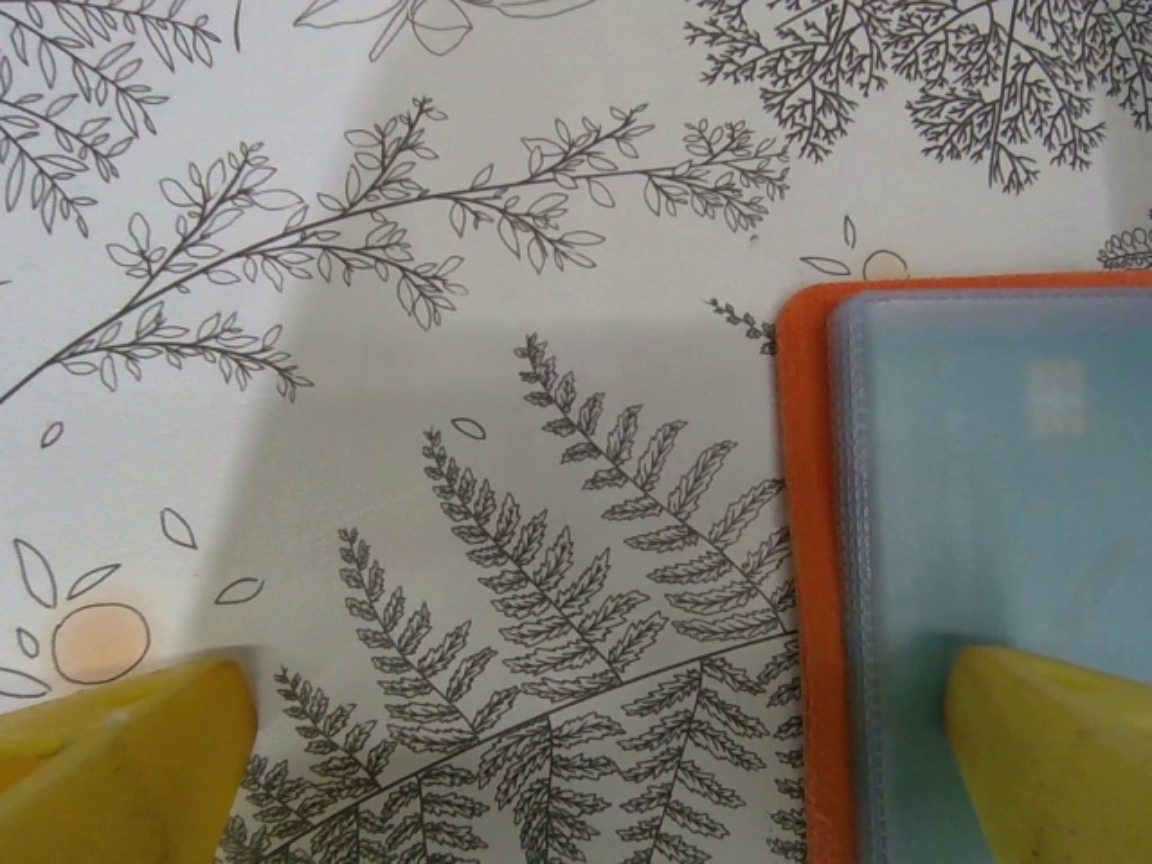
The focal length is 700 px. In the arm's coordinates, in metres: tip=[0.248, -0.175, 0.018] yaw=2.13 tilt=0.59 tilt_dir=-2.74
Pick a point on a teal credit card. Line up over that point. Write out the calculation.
Teal credit card: pixel (994, 413)
Where the gripper would land: (591, 680)
Gap right in the picture ≈ 0.055 m
Gap up in the picture ≈ 0.037 m
Picture right, in the arm's axes = (cos(yaw), sin(yaw)) = (cos(2.13), sin(2.13)) = (-0.531, 0.848)
Picture up, in the arm's axes = (-sin(yaw), cos(yaw)) = (-0.848, -0.531)
Move = gap right × picture right + gap up × picture up = 0.055 × (-0.531, 0.848) + 0.037 × (-0.848, -0.531) = (-0.061, 0.027) m
Target = tip + move = (0.248, -0.175) + (-0.061, 0.027) = (0.187, -0.148) m
Distance to move = √((-0.061)² + 0.027²) = 0.067 m
Lined up before moving (within 0.02 m)? 0.067 ≥ 0.02, so no
